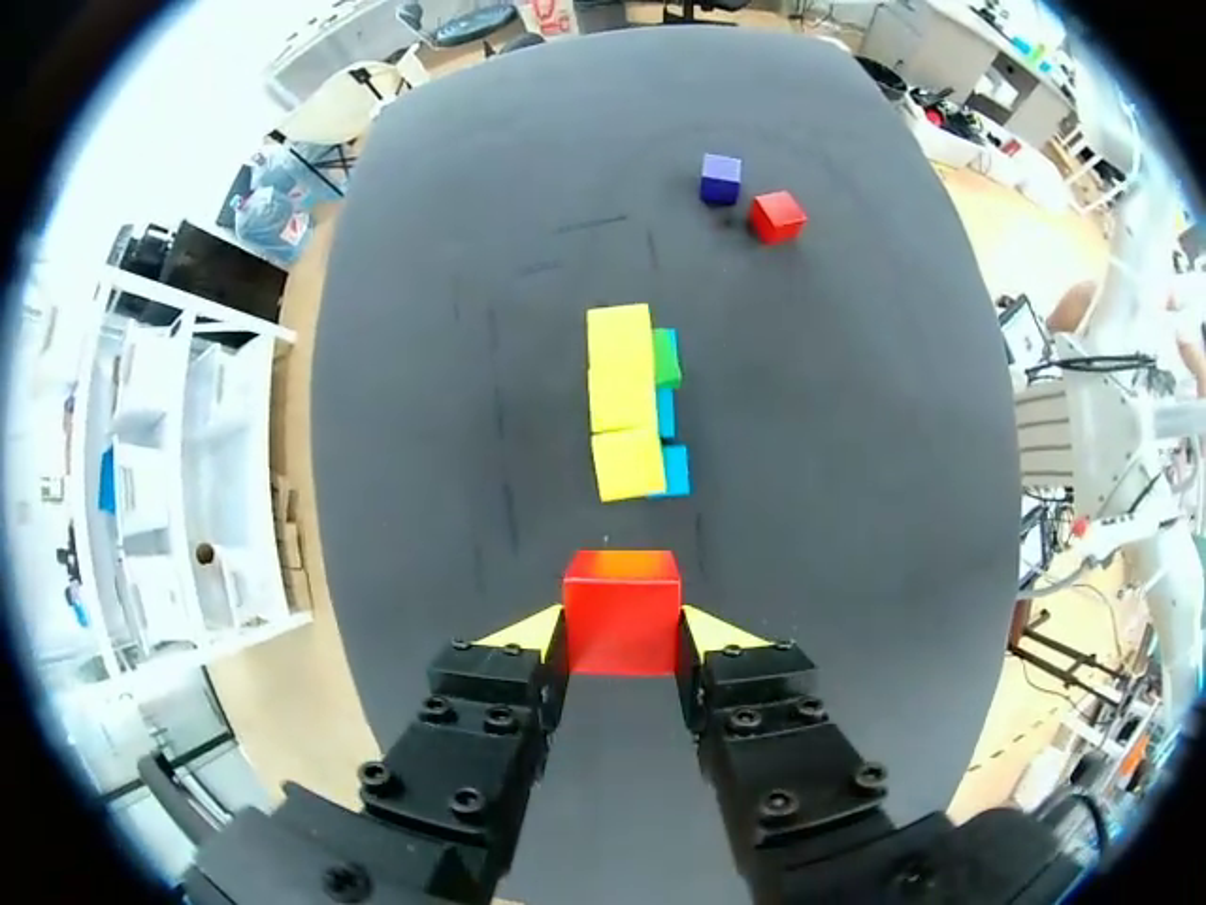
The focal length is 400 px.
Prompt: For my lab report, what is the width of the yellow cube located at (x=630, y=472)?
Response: 30 millimeters

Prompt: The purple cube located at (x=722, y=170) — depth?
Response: 239 millimeters

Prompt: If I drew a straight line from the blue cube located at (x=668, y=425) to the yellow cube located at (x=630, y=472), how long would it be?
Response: 69 millimeters

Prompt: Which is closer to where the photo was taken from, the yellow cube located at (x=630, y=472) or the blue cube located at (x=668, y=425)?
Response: the yellow cube

